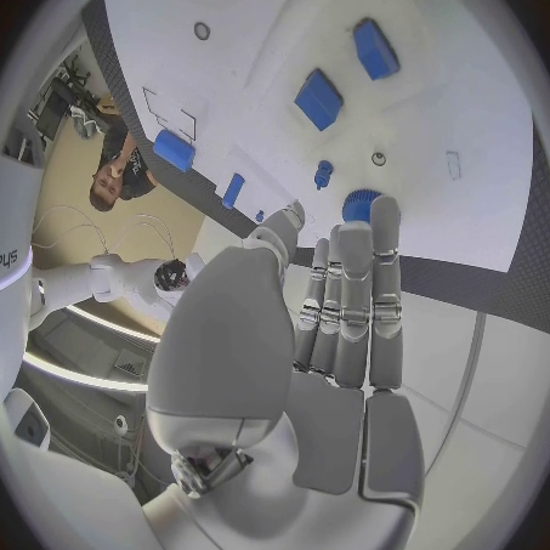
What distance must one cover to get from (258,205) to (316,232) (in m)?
0.10

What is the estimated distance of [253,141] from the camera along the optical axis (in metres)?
0.14

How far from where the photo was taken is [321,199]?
181mm

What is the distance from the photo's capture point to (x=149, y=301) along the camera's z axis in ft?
0.93

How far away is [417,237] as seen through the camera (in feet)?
0.42

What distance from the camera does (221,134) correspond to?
0.494 feet

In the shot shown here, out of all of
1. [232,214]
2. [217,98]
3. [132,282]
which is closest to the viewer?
[217,98]

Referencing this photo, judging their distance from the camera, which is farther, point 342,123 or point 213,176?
point 213,176

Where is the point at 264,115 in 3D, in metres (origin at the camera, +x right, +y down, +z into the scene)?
(-0.009, -0.102, 0.108)

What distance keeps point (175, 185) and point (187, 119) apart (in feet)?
1.44

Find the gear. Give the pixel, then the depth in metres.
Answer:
(361, 205), 0.134 metres

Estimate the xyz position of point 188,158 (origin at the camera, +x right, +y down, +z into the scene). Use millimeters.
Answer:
(-125, -135, 196)

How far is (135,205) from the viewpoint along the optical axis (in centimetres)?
122.1

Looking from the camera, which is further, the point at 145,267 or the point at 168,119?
the point at 145,267

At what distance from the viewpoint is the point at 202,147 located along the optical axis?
0.19m

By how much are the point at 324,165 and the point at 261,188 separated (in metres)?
0.10

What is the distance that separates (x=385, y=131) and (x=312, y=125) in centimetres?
5.1

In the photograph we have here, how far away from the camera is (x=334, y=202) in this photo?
0.17m
